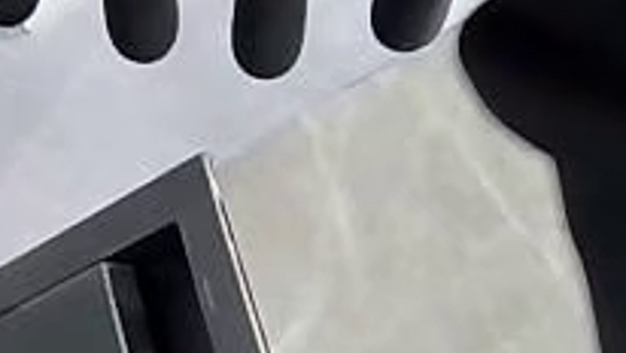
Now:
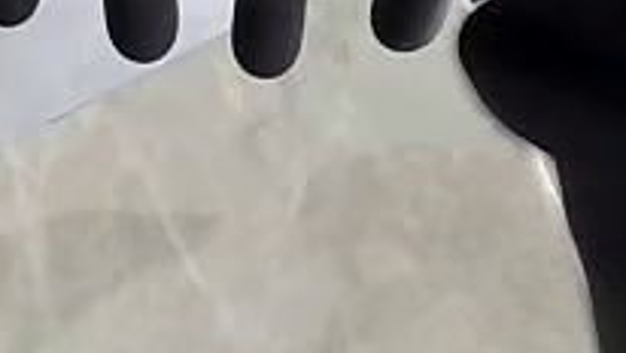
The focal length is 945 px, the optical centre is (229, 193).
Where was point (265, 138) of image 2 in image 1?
hidden
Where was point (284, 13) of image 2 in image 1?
on the gripper
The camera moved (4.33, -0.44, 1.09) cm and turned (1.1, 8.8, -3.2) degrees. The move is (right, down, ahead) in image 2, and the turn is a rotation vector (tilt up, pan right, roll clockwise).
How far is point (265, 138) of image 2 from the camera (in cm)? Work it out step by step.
In image 1: hidden, so can't triangulate
Depth by eye ≈ 24.7 cm
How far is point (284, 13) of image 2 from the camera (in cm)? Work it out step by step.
In image 1: it moves with the camera, so can't triangulate
Depth by eye ≈ 16.7 cm
